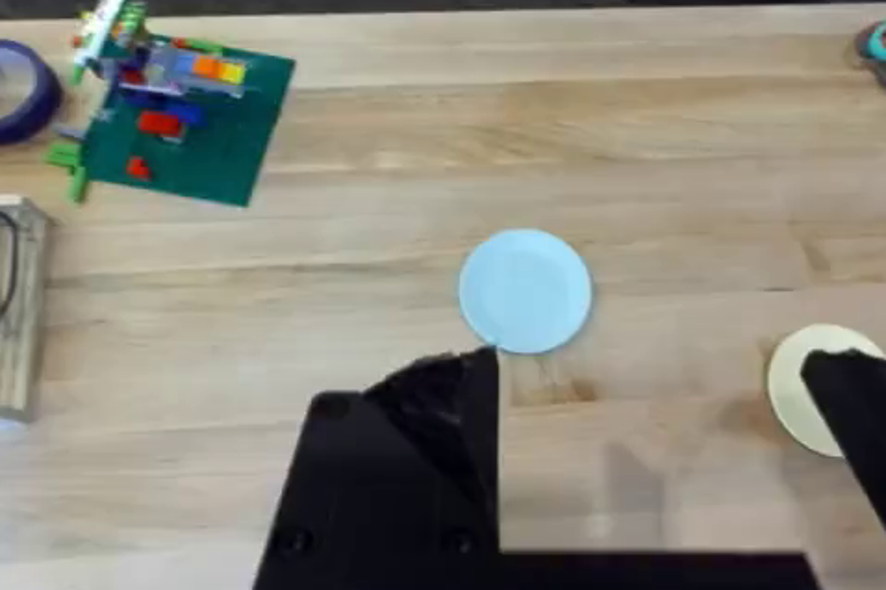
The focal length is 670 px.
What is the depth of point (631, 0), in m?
1.870
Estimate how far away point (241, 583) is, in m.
0.508
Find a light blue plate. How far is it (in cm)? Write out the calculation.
Location: (523, 277)
Edges: (479, 245), (570, 337)
Size in pixels = √((570 − 479)² + (337 − 245)²) = 129 px
True size ≈ 11.4 cm
Distance = focal length × true size ÷ size in pixels = 670 × 11.4 ÷ 129 = 59.2 cm
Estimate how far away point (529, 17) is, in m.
0.689
